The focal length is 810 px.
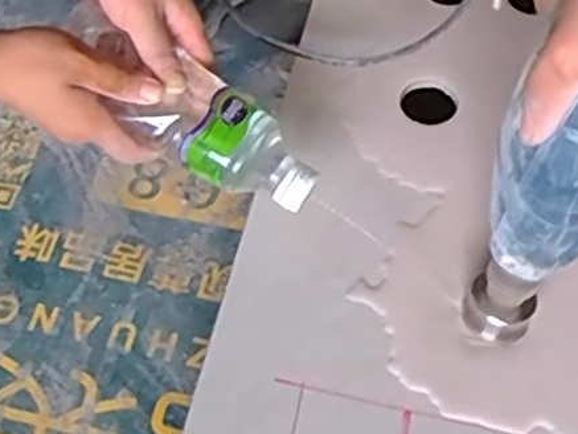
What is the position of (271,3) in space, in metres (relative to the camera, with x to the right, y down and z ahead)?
(-0.017, -0.208, 0.786)

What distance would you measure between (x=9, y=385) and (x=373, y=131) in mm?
333

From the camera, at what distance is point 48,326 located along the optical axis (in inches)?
23.92

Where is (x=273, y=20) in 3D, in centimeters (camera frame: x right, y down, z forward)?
(-1.5, -18.8, 77.2)

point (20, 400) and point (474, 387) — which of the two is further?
point (20, 400)

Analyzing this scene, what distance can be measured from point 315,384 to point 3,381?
0.771ft

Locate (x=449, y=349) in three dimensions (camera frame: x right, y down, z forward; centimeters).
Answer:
(10.6, 8.8, 54.0)

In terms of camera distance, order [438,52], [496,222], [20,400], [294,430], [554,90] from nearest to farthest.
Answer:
[554,90], [496,222], [294,430], [20,400], [438,52]

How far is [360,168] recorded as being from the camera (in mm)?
614

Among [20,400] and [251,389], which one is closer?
[251,389]

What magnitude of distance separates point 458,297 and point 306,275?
106 mm

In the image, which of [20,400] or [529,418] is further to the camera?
[20,400]

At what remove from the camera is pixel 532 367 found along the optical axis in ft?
1.753

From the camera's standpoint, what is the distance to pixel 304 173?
53.6 cm

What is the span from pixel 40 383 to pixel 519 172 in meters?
0.370

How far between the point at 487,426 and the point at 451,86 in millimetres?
273

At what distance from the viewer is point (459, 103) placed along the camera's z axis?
64.2 cm

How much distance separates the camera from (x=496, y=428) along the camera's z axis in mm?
514

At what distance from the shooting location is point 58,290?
622 millimetres

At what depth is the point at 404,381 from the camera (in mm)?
528

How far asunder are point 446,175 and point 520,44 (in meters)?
0.127

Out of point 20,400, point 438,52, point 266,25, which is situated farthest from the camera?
point 266,25

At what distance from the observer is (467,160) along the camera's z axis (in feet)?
2.024
